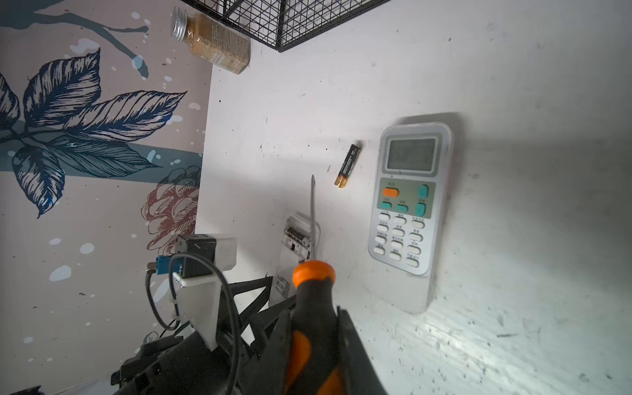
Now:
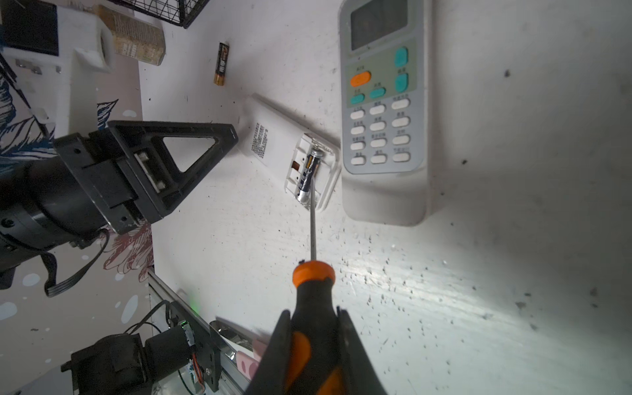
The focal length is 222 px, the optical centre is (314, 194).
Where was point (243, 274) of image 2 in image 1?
hidden
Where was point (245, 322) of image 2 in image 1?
hidden
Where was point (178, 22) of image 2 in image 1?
[272, 44]
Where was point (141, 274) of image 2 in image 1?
hidden
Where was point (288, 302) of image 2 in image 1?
hidden
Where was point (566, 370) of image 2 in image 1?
out of view
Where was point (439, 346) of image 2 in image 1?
out of view
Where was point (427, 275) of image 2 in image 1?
out of view
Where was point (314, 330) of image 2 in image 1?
on the gripper
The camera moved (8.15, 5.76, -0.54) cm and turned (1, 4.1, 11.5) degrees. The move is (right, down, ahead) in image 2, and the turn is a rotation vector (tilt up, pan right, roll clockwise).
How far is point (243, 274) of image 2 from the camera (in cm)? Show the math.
Same point in image 1: hidden, so can't triangulate
Depth by eye ≈ 27.5 cm
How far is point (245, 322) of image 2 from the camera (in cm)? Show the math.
Same point in image 1: hidden, so can't triangulate
Depth by eye ≈ 28.1 cm
